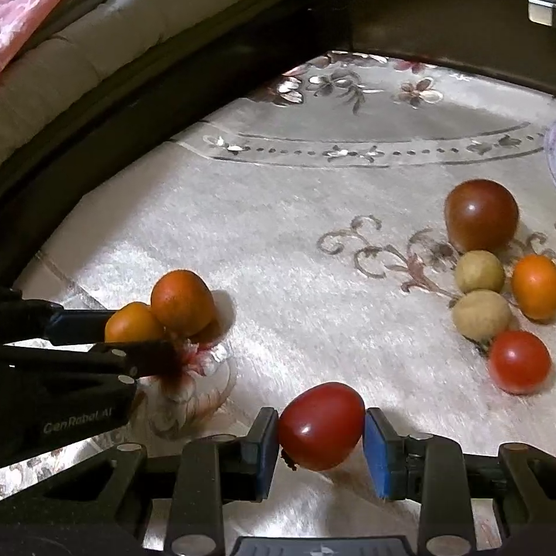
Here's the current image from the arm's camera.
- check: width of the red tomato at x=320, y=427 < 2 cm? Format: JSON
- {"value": false}
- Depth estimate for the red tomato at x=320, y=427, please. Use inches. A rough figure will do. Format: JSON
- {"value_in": 5}
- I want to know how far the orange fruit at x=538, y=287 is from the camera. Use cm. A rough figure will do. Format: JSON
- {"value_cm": 19}
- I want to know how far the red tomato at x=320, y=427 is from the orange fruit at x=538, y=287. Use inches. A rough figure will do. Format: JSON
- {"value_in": 5}
